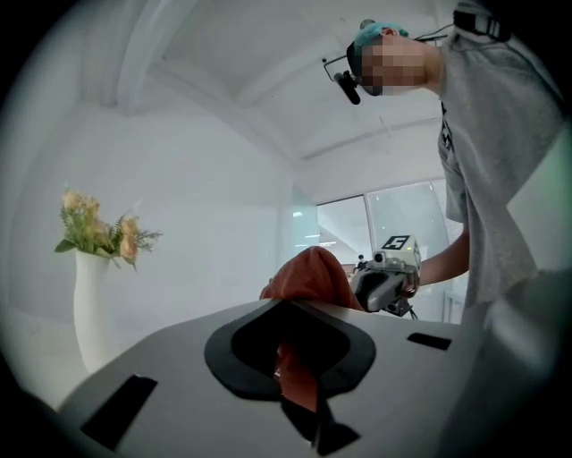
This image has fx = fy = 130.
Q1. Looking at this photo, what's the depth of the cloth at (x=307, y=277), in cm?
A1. ~10.5 centimetres.

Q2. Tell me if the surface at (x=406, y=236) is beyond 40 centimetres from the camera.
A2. No.

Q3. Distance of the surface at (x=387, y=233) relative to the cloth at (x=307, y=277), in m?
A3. ~2.094 metres.

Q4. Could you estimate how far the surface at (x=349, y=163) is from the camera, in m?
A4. ~2.002 metres.

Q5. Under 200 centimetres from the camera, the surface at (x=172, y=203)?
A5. Yes.

